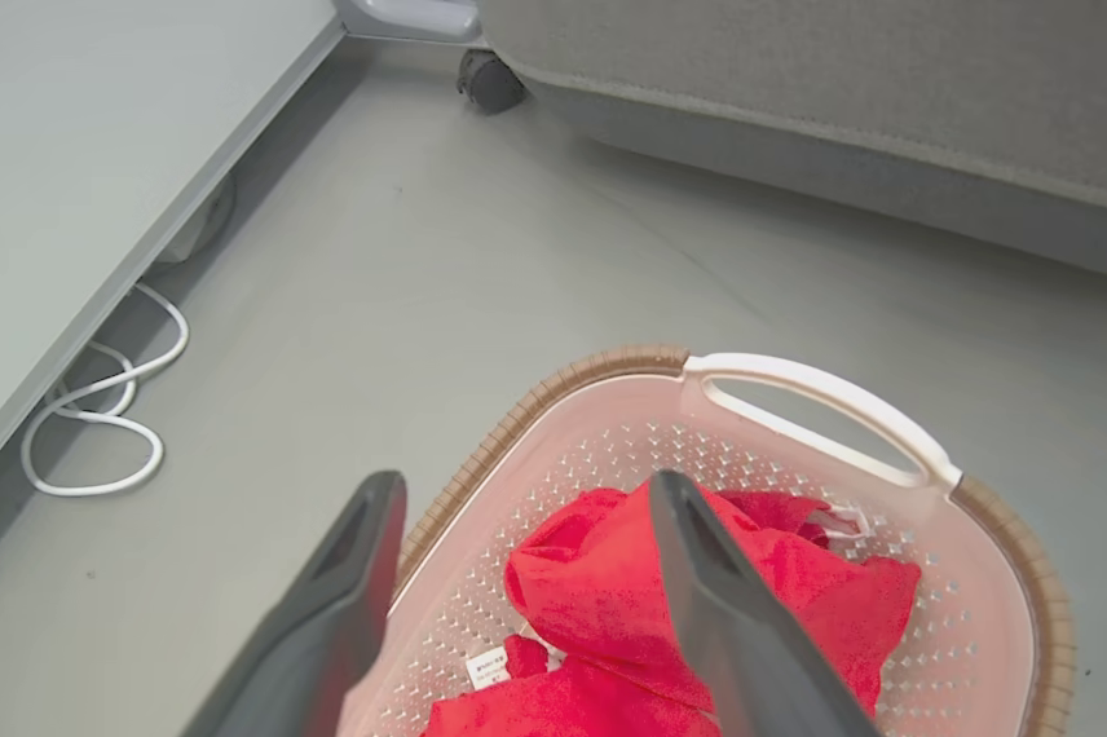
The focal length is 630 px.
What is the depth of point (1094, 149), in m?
0.286
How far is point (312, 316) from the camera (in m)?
0.555
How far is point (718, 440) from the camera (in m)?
0.308
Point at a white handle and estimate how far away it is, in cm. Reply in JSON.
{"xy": [739, 366], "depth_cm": 26.5}
